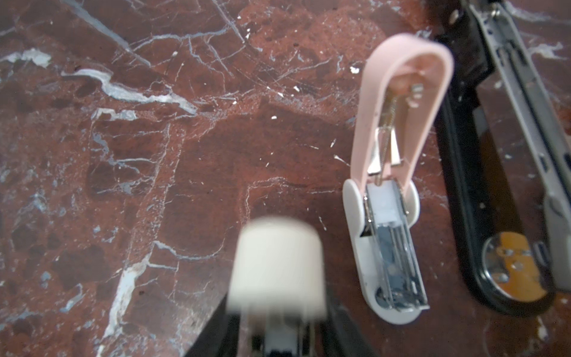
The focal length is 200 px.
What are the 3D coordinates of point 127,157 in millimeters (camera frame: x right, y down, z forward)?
(-110, -14, 136)

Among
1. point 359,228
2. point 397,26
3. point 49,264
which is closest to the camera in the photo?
point 359,228

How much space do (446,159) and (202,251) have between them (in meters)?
0.150

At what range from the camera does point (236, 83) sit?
0.147 metres

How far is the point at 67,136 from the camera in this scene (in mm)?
143

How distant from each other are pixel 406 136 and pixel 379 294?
0.227 feet

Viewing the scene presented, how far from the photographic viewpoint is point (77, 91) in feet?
0.504

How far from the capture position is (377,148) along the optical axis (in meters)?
0.089

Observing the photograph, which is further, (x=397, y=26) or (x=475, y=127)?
(x=397, y=26)

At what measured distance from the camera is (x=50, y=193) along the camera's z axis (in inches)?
5.20

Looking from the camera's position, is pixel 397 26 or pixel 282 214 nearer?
pixel 282 214

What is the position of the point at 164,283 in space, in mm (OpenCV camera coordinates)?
(-70, 56, 113)

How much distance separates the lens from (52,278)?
117 mm

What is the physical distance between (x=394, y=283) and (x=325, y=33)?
160mm

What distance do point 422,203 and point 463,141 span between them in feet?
0.126

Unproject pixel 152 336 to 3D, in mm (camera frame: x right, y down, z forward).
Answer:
(-72, 80, 106)

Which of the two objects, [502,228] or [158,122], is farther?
[158,122]

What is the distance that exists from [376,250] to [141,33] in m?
0.230

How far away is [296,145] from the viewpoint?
13.1 centimetres

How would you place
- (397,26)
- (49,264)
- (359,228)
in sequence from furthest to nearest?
(397,26), (49,264), (359,228)

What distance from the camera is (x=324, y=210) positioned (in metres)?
0.119

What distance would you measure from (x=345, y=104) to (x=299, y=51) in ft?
0.176

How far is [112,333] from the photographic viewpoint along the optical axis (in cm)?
10.8
